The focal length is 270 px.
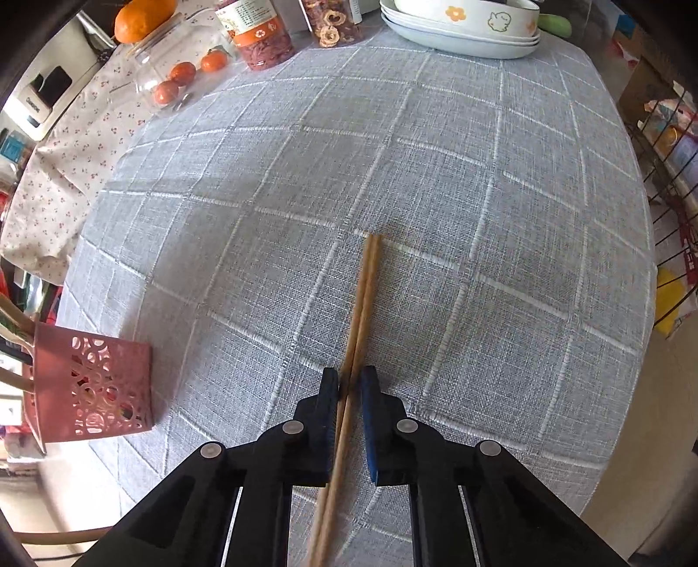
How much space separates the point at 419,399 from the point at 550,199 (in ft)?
0.46

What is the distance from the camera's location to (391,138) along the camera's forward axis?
146mm

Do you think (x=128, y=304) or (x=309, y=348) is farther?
(x=128, y=304)

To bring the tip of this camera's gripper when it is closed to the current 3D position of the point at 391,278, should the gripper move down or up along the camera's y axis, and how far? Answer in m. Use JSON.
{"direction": "up", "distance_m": 0.050}

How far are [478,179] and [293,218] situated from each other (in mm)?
111

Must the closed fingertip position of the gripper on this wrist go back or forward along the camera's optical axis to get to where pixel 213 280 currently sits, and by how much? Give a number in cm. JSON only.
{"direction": "forward", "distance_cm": 2.3}

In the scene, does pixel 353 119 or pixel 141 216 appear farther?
pixel 141 216

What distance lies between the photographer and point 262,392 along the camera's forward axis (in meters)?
0.13

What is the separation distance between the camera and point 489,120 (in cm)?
13.5

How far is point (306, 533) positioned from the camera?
11.4 cm

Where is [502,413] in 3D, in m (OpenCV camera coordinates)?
(0.074, 0.052, 0.109)

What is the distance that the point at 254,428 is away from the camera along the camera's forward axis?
13.1 cm

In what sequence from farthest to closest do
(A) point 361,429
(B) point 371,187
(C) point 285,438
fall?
(B) point 371,187 > (A) point 361,429 > (C) point 285,438

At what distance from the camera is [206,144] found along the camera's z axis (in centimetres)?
18.2

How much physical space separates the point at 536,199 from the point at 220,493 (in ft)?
0.65

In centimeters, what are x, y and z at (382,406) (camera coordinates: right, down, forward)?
(1.1, 3.6, 9.1)

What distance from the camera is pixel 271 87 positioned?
0.18 meters

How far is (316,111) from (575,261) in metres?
0.20

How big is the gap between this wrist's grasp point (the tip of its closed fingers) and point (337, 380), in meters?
0.02

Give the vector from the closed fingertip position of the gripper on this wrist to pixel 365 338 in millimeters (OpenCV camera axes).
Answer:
(6, -21, -1)

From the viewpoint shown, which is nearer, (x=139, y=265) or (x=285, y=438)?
(x=285, y=438)

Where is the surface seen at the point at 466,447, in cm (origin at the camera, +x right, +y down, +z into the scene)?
(3.7, 4.4, 7.1)

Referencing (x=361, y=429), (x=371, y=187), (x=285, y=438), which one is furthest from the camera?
(x=371, y=187)

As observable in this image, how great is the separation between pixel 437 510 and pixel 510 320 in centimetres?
9.9

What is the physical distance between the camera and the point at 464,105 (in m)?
0.14

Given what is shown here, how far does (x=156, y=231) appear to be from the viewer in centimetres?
17.4

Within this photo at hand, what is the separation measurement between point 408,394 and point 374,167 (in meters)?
0.13
